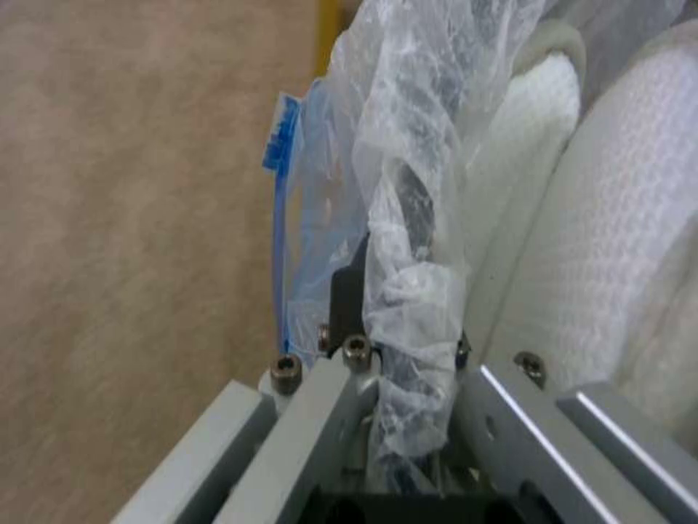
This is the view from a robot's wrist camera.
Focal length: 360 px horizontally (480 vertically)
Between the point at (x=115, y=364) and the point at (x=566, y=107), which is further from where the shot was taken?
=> the point at (x=115, y=364)
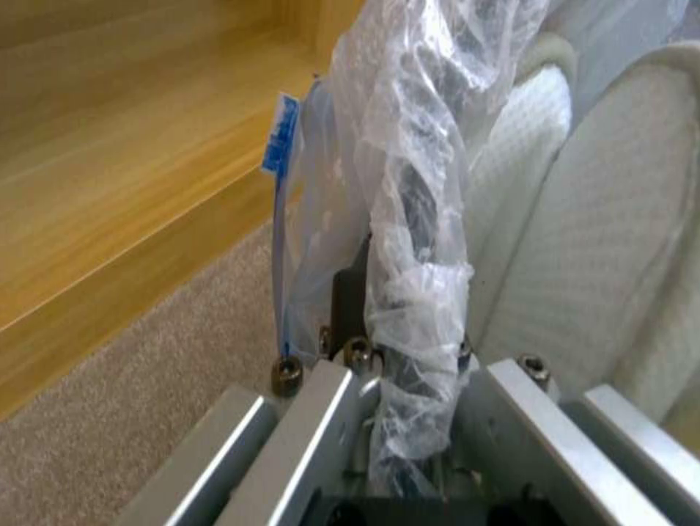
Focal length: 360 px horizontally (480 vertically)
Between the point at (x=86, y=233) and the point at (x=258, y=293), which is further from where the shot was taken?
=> the point at (x=258, y=293)
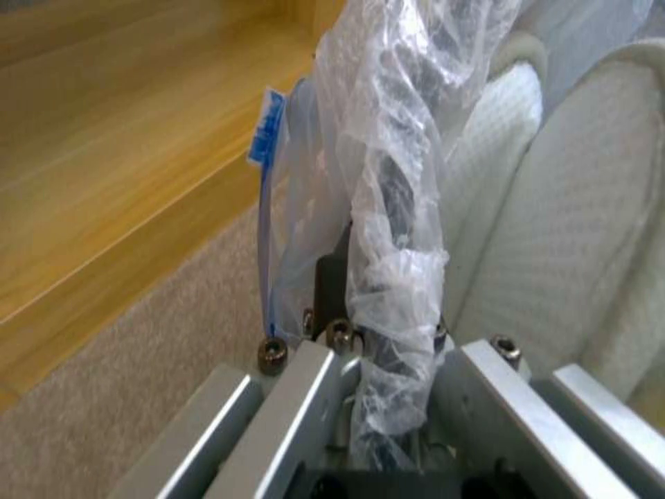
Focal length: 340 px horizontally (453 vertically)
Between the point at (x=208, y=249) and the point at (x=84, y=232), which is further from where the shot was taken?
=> the point at (x=208, y=249)
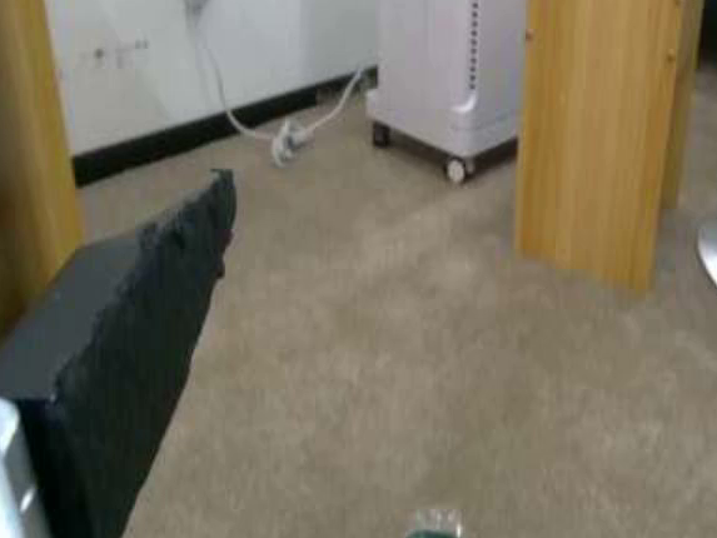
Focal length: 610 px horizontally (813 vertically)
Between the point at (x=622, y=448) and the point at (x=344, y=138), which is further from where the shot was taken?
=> the point at (x=344, y=138)
